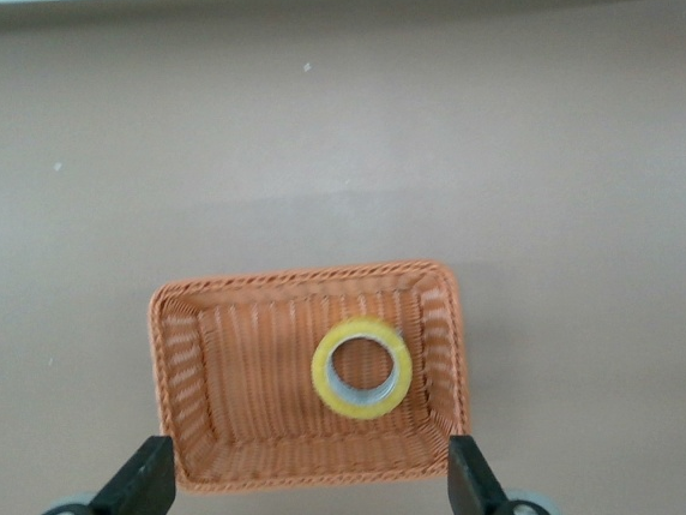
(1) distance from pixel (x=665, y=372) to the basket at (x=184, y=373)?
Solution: 582 millimeters
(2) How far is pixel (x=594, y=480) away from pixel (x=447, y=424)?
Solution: 212 millimeters
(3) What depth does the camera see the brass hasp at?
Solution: not visible
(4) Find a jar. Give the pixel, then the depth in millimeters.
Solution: no jar in this image
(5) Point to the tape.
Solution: (x=362, y=369)
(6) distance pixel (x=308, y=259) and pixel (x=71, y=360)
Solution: 324 millimeters
